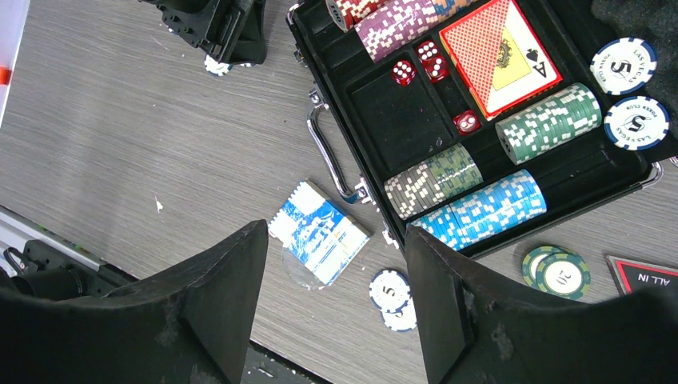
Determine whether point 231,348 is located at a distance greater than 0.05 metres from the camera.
yes

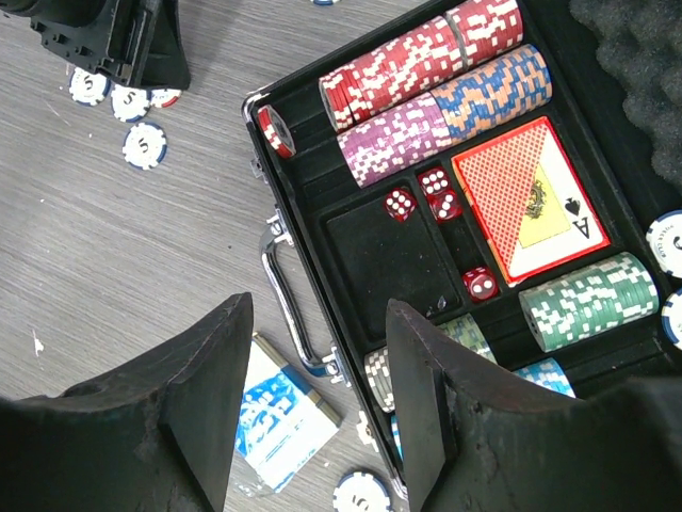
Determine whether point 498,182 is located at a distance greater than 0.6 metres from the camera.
no

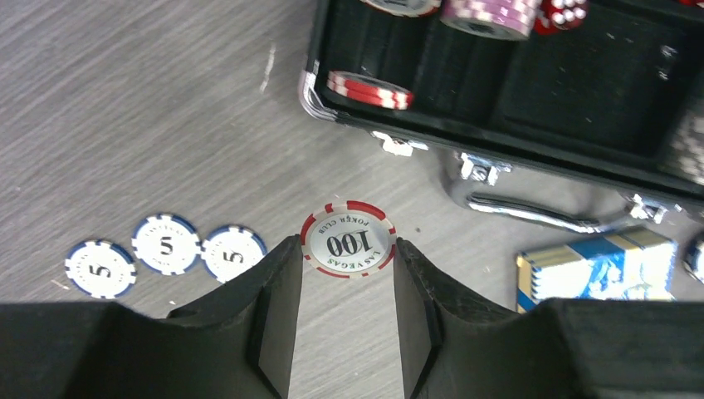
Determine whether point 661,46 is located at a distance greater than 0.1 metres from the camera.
yes

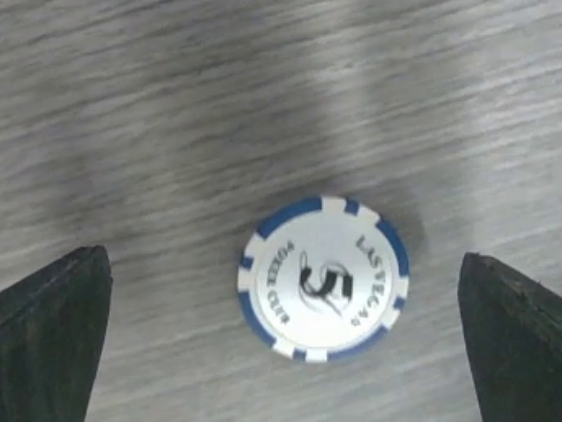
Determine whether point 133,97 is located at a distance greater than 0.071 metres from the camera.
yes

